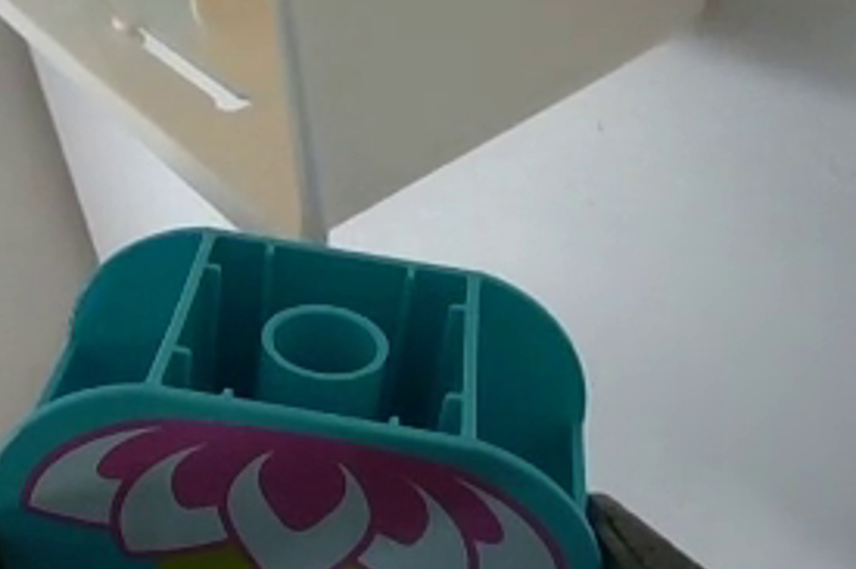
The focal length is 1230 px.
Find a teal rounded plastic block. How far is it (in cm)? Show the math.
Location: (294, 471)
Edges: (28, 421), (584, 514)
Apparent size = sqrt((584 - 28)^2 + (514 - 421)^2) = 564 px
True size ≈ 5.3 cm
Distance from the camera = focal length * true size / apparent size = 1230 * 5.3 / 564 = 11.6 cm
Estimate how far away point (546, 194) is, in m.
0.292
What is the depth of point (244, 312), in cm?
13.9
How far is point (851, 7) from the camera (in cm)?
19.5
